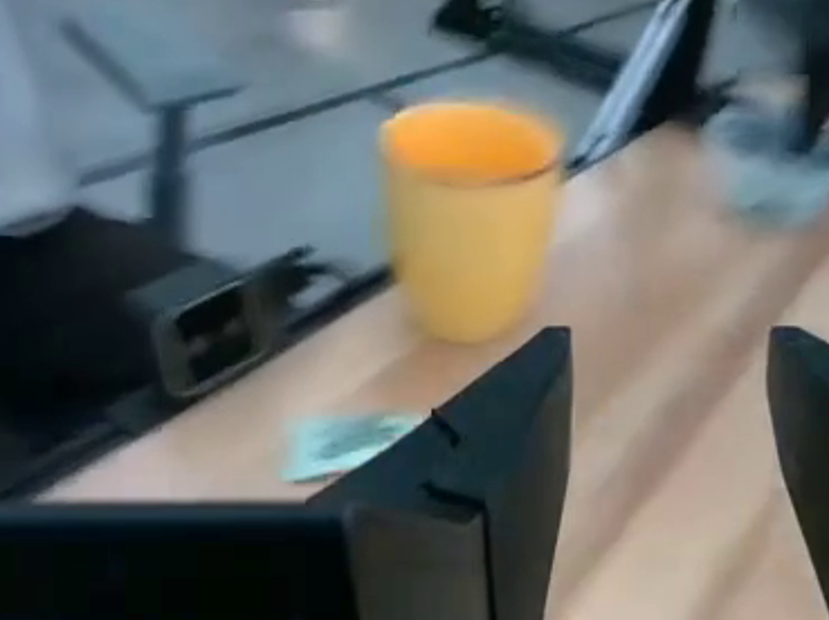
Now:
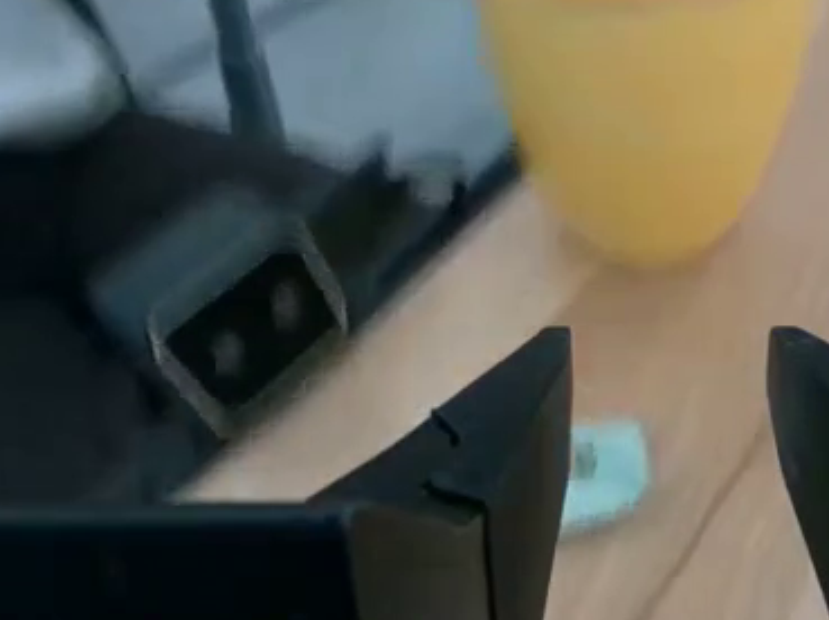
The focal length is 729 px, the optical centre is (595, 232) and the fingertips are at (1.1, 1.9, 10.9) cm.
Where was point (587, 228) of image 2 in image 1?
[422, 316]
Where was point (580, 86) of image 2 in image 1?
[429, 228]
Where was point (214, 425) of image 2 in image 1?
[176, 394]
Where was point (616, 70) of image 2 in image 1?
[448, 223]
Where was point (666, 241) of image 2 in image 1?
[468, 330]
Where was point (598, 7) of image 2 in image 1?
[442, 189]
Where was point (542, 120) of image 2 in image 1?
[409, 251]
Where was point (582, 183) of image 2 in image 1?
[423, 282]
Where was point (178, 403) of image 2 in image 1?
[160, 375]
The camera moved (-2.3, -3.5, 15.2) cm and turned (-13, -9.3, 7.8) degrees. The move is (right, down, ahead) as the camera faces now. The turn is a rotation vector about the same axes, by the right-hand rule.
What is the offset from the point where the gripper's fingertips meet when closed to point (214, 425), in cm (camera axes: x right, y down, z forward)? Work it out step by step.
Same point in image 1: (176, 394)
Lens distortion: small
Corrected for the turn = (176, 394) rotated by (13, 9.3, -7.8) degrees = (343, 263)
Disparity in y = 263 - 425 = -162 px
Pixels from centre = 263 - 232 = 31 px
Depth = (focal length * move down - pixels from centre * move ahead) / disparity = (729 * (-3.5) - 31 * 15.2) / (-162) = (-2551.5 - 471.2) / (-162) = -3022.7 / (-162) = 18.7 cm
Right of the camera = (x - centre x) * depth / focal length = (214 - 595) * 18.7 / 729 = -9.8 cm
Down from the camera = (y - centre y) * depth / focal length = (425 - 232) * 18.7 / 729 = 5.0 cm
Offset = (right, down, depth) - fingertips = (-9.8, 5.0, 18.7) - (1.1, 1.9, 10.9) = (-10.9, 3.1, 7.8) cm
If I closed now, would that point be between the fingertips? no
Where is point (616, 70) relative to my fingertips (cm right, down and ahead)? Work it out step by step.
Same point in image 1: (448, 223)
Lens distortion: small
Corrected for the turn = (448, 223) rotated by (13, 9.3, -7.8) degrees = (555, 69)
Disparity in x = 555 - 616 = -61 px
Pixels from centre = 555 - 595 = -40 px
Depth = (focal length * move right - pixels from centre * move ahead) / disparity = (729 * (-2.3) - (-40) * 15.2) / (-61) = (-1676.7 - (-608)) / (-61) = -1068.7 / (-61) = 17.5 cm
Right of the camera = (x - centre x) * depth / focal length = (616 - 595) * 17.5 / 729 = 0.5 cm
Down from the camera = (y - centre y) * depth / focal length = (70 - 232) * 17.5 / 729 = -3.9 cm
Offset = (right, down, depth) - fingertips = (0.5, -3.9, 17.5) - (1.1, 1.9, 10.9) = (-0.6, -5.8, 6.6) cm
If I closed now, would that point be between the fingertips? no
